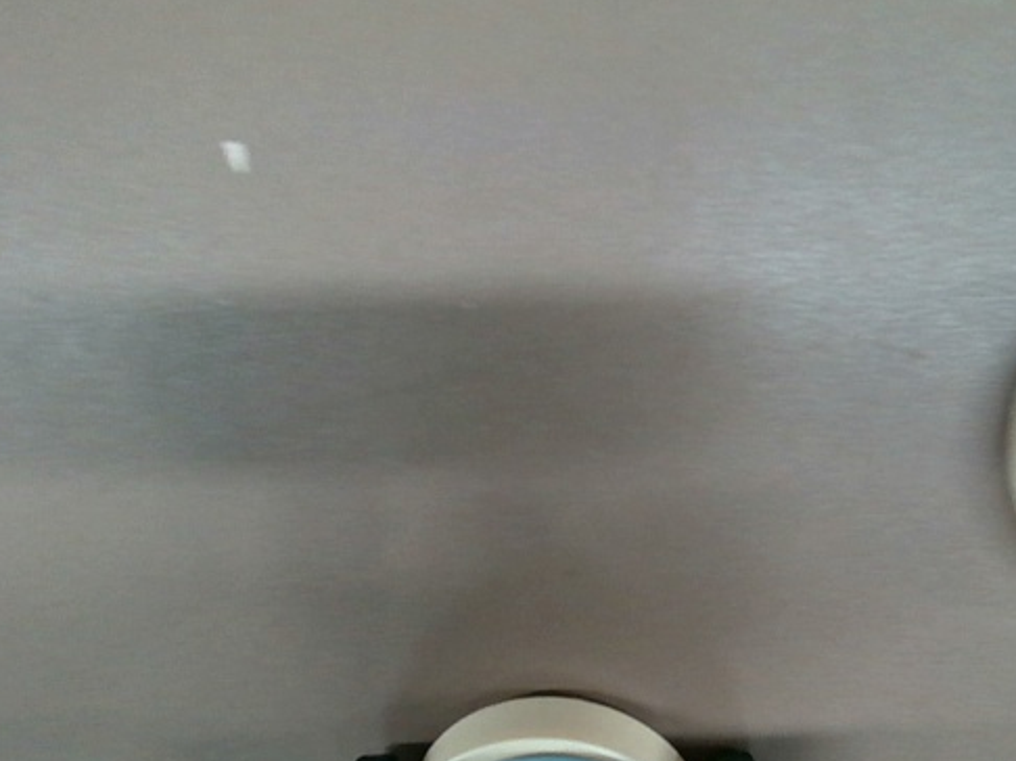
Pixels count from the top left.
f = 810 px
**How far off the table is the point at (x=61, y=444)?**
around 0.0cm

